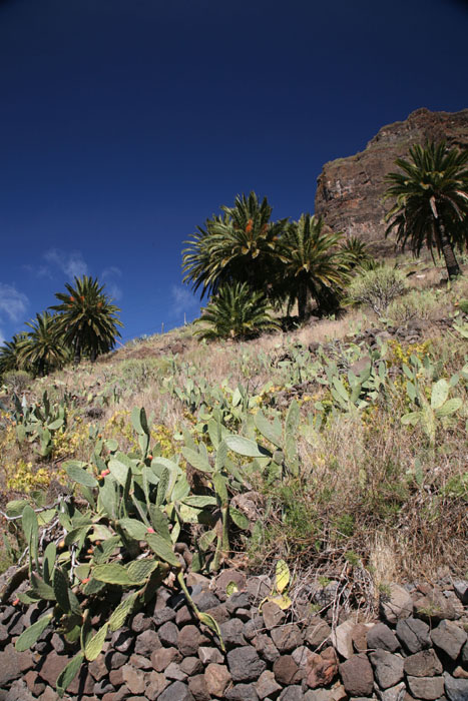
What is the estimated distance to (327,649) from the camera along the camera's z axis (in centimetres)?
132

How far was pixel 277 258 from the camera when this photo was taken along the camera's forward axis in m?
17.4

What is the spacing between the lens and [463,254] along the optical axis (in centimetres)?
2141

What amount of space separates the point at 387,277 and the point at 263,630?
14.4m

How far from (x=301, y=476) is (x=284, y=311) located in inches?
942

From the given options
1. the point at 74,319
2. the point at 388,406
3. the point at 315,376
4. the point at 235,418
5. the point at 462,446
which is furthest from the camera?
the point at 74,319

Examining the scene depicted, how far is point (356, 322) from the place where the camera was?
8.86m

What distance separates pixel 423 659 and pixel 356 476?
0.80m

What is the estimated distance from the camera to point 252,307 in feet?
51.1

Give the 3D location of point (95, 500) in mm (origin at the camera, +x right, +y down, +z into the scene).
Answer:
(-919, 996, 2324)

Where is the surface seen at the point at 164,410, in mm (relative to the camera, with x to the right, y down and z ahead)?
(-814, 702, 4117)

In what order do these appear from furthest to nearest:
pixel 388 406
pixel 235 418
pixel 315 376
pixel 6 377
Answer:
pixel 6 377, pixel 315 376, pixel 235 418, pixel 388 406

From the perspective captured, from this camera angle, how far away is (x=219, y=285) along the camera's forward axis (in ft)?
60.3

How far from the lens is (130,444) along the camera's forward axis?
3.61 m

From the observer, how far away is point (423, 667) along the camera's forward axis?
3.91 feet

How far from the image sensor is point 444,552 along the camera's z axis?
58.8 inches

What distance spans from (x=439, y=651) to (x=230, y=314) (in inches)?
548

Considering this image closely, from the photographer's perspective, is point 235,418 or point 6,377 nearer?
point 235,418

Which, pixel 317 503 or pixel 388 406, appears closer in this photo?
pixel 317 503

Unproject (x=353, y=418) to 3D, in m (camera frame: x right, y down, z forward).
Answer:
(0.92, 0.52, 2.70)

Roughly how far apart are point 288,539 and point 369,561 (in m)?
0.37

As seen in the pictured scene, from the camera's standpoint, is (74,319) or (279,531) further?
(74,319)

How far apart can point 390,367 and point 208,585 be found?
10.9 feet
